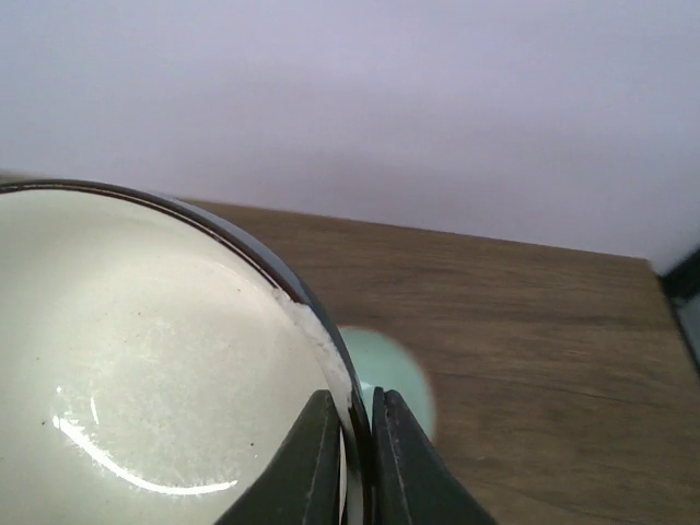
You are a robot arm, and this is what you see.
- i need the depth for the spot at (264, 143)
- The spot at (264, 143) appears at a camera distance of 16 inches.
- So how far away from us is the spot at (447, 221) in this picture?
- By my estimate, the spot at (447, 221) is 18 inches from the camera.
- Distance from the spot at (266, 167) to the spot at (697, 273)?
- Taking depth into account, the spot at (697, 273) and the spot at (266, 167) are 19 inches apart.
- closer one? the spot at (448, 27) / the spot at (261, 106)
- Between the spot at (448, 27) and the spot at (261, 106), the one that comes first in depth is the spot at (448, 27).
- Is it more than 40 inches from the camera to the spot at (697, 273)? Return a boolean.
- false
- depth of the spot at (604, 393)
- The scene depth at the spot at (604, 393) is 15 inches.
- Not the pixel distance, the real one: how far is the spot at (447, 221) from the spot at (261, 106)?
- distance from the spot at (447, 221) to the spot at (261, 106) is roughly 9 inches
